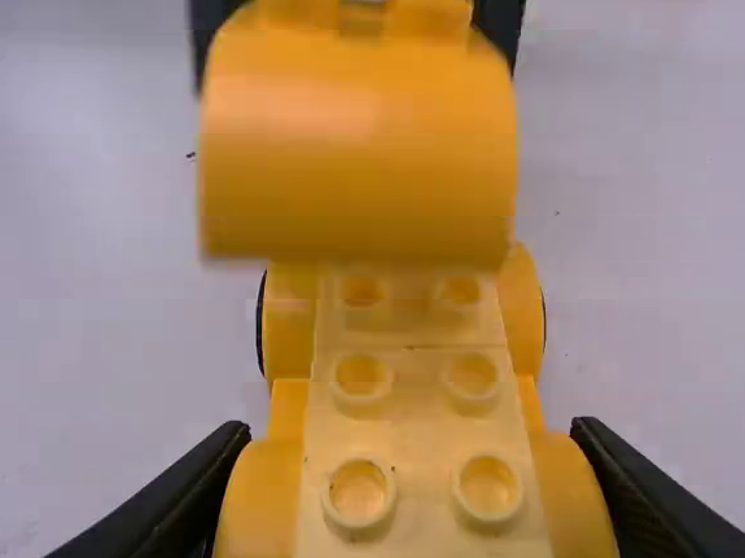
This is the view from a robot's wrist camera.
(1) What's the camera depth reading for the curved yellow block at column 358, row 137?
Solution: Roughly 55 mm.
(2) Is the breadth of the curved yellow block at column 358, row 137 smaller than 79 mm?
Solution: Yes.
